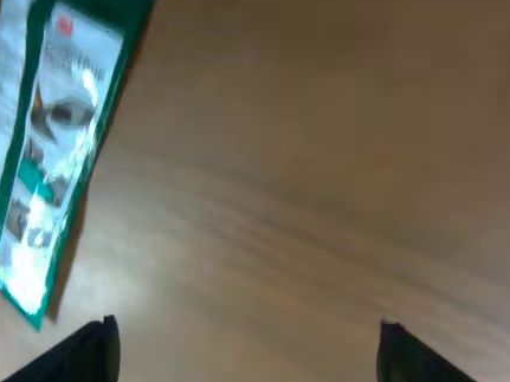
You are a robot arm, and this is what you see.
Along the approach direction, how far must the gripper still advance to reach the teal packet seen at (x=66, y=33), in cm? Around 21.5 cm.
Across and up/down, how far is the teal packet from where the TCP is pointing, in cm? Left: 11.9 cm, up: 6.9 cm.
